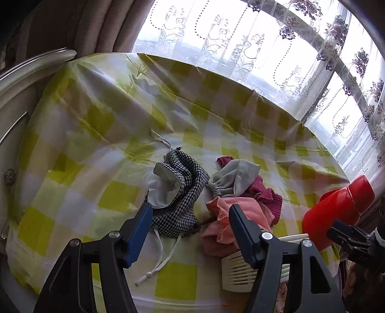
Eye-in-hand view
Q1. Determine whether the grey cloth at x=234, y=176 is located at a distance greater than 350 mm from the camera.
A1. No

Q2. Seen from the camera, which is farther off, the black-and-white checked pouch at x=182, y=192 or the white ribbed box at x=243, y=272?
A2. The black-and-white checked pouch is the farther one.

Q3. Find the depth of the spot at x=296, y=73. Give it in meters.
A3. Estimated at 0.393 m.

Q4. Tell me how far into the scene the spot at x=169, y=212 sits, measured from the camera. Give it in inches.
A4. Maybe 7.8 in.

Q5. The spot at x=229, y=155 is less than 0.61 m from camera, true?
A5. Yes

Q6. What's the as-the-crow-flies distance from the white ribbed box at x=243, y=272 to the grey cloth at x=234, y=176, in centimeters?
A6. 17.8 cm or so.

